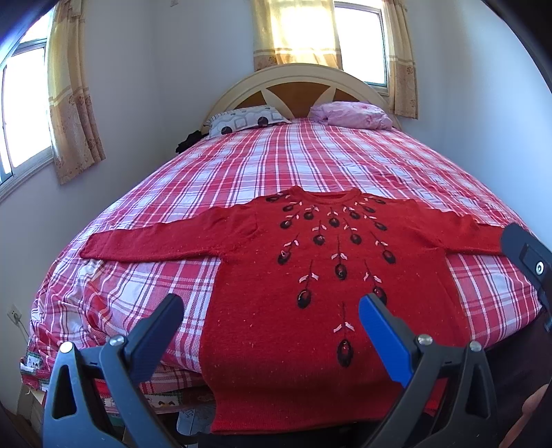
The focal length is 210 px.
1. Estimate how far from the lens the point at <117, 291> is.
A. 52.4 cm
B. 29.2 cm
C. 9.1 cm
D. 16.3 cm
B.
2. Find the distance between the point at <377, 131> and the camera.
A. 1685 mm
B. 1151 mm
B.
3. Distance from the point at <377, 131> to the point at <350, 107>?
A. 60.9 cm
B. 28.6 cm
B.
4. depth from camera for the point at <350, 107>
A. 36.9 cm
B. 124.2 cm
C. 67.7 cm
B.
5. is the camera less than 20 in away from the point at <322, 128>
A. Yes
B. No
B.
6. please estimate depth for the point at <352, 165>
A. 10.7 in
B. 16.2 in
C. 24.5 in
C.
